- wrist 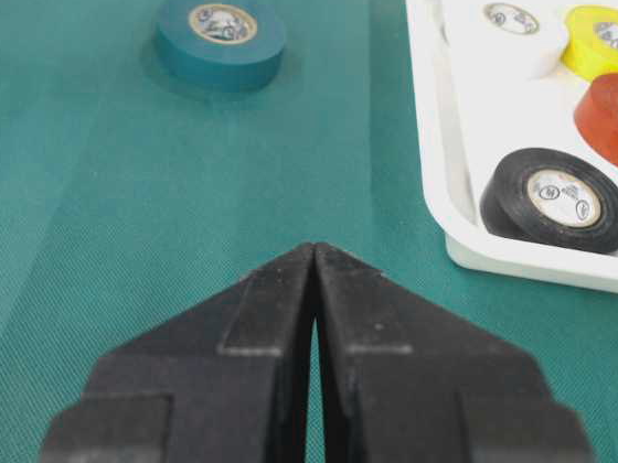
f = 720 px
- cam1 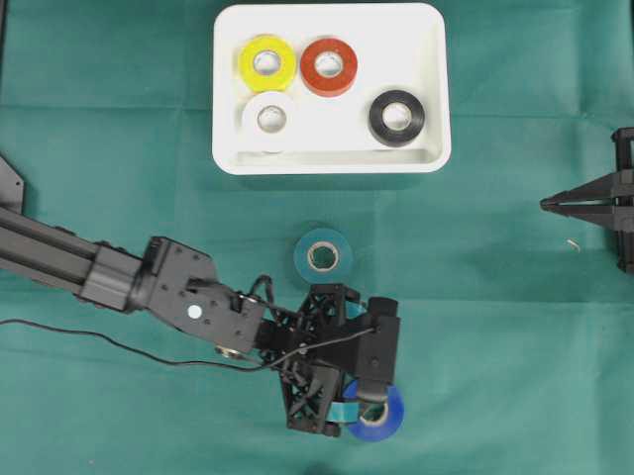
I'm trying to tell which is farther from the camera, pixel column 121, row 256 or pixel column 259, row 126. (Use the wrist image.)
Pixel column 259, row 126 is more distant.

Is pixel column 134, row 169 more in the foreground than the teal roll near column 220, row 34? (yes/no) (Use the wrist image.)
Yes.

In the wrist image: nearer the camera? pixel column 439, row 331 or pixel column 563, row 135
pixel column 439, row 331

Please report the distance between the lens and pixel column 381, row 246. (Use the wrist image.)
I'd estimate 33.3 centimetres.

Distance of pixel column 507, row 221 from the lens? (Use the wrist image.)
Around 33.6 centimetres.

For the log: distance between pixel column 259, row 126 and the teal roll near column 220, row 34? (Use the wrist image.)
I'd say 5.6 centimetres.

